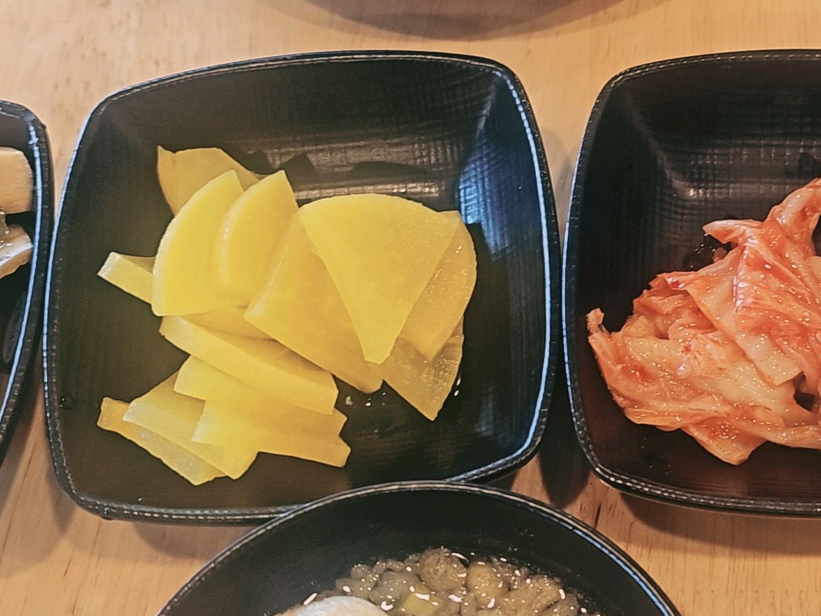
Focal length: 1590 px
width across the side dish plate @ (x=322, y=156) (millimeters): 93
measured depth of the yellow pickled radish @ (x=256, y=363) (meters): 0.310
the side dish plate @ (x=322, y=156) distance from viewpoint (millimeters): 352
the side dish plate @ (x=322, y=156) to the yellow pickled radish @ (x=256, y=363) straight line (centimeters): 6.0
